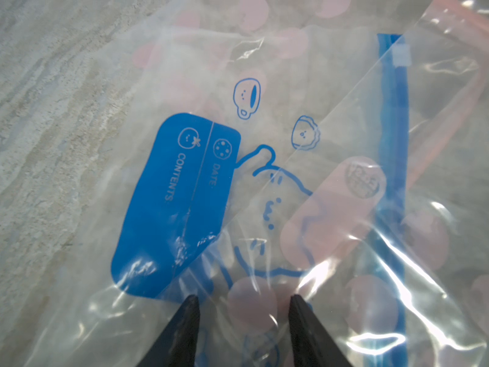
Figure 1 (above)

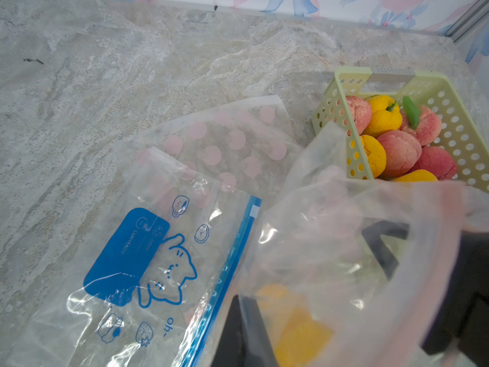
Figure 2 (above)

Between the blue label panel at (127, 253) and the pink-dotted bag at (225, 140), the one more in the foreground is the blue label panel.
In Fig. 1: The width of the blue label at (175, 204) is 5.3 centimetres.
